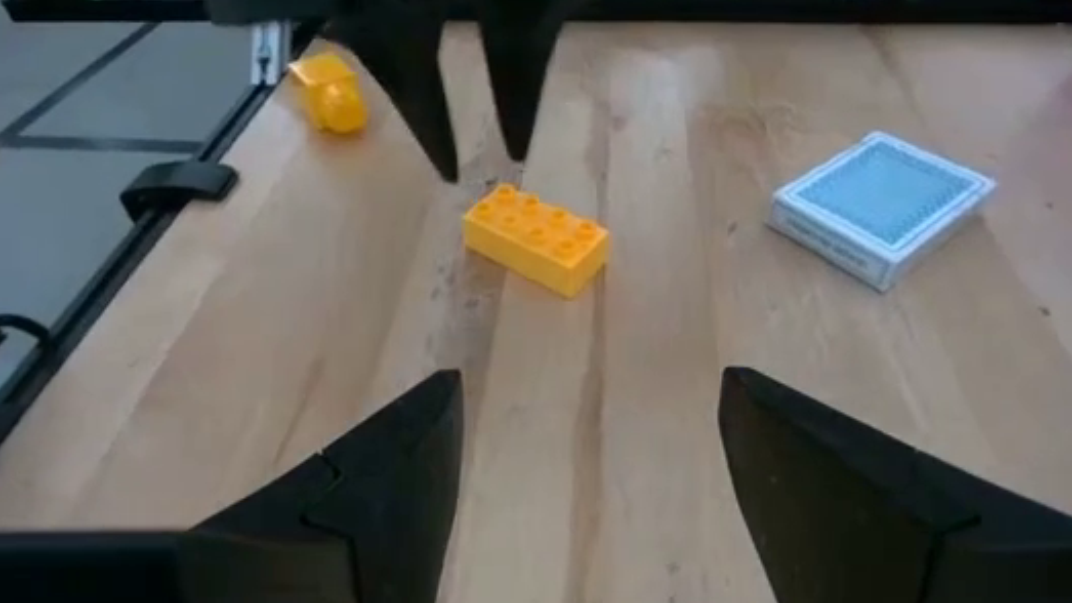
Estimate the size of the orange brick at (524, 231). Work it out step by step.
Physical span ≈ 6.8 cm
Edges: (473, 206), (600, 270)
Span in pixels = sqrt((600 - 473)^2 + (270 - 206)^2) = 142 px
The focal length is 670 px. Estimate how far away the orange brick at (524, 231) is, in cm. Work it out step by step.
Depth = focal length * physical span / span in pixels = 670 * 6.8 / 142 = 32.1 cm
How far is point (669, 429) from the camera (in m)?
0.248
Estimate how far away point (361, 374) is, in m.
0.272
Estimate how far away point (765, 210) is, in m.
0.341
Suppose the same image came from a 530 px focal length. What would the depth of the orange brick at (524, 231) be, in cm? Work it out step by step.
Depth = focal length * physical span / span in pixels = 530 * 6.8 / 142 = 25.4 cm
